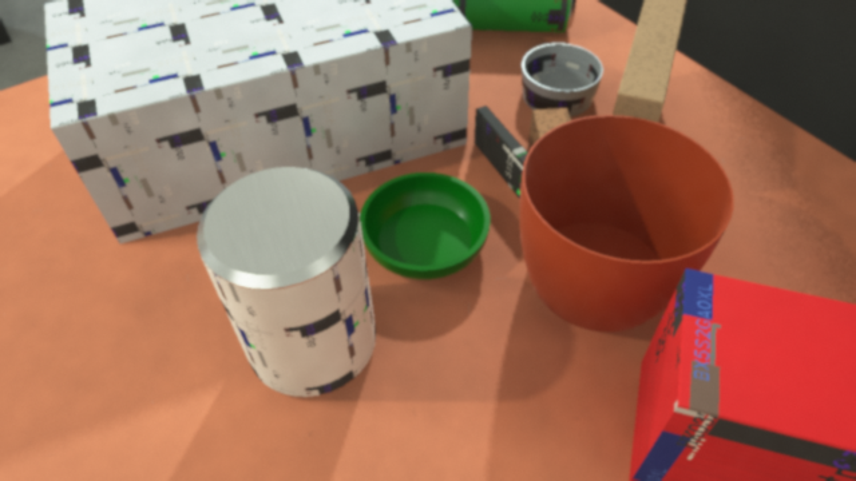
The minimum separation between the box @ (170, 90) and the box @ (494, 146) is 0.005 m.
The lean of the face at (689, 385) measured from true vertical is 90 degrees.
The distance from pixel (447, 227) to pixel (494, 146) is 0.072 m.
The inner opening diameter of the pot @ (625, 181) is 0.107 m.
